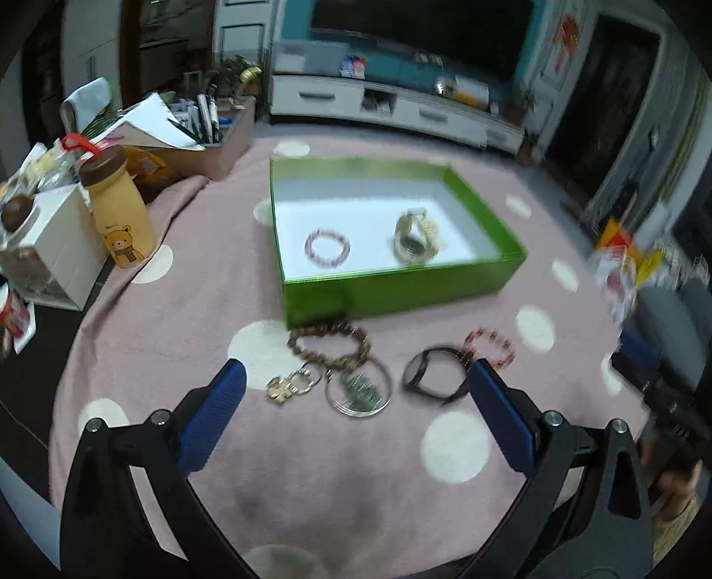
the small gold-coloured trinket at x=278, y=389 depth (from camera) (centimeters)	20.4
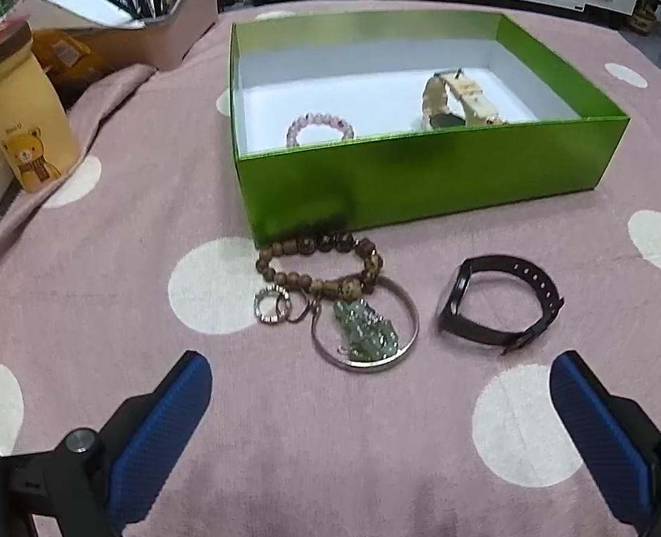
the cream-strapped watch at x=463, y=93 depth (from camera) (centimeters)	26.9
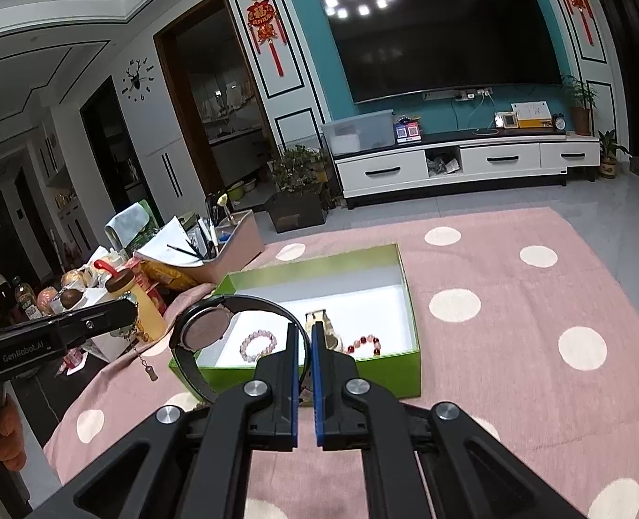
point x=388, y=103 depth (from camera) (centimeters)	182.7
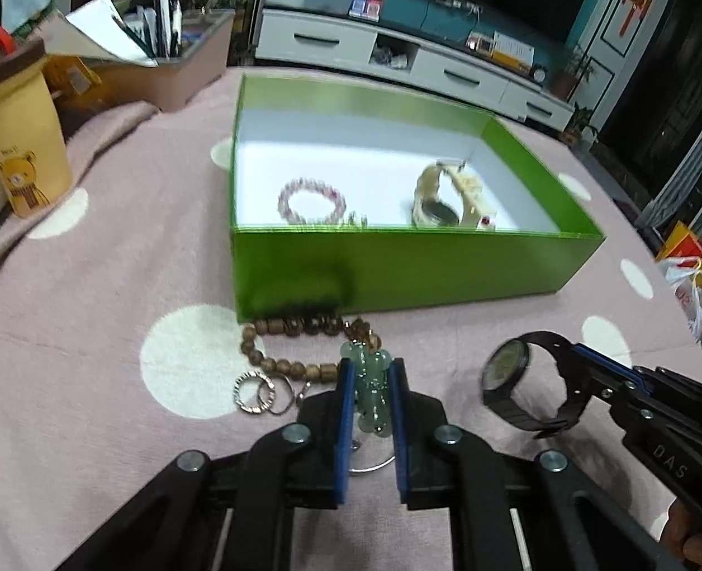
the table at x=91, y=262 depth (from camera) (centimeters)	18.6
